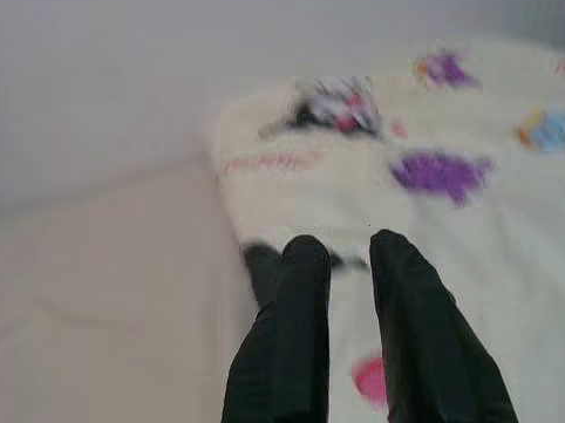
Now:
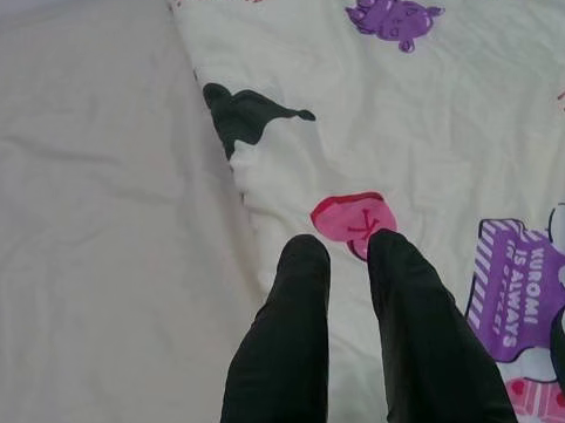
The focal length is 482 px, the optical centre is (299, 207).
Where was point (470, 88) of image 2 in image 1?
[540, 241]
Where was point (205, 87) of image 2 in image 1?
[245, 248]
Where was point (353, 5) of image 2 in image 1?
[399, 166]
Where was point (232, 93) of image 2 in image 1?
[274, 249]
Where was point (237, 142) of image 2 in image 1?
hidden
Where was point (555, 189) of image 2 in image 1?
out of view
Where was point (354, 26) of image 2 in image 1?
[401, 185]
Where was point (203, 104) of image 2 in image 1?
[240, 270]
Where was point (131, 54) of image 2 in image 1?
[175, 220]
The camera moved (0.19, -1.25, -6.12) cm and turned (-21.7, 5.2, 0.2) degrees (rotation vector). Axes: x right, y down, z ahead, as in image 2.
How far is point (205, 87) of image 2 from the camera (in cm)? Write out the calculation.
Same point in image 1: (245, 248)
Lens distortion: small
Corrected for the turn = (245, 248) rotated by (21.7, -5.2, -0.2) degrees = (196, 60)
Parallax in y = 60 - 87 = -27 px
Pixels from centre = 60 - 207 = -147 px
Depth = (focal length × move down - pixels from centre × move ahead) / parallax = (482 × (-1.25) - (-147) × (-6.12)) / (-27) = (-602.5 - 899.64) / (-27) = -1502.14 / (-27) = 55.6 cm
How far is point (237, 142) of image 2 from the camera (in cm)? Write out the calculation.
Same point in image 1: hidden, so can't triangulate
Depth ≈ 48.0 cm
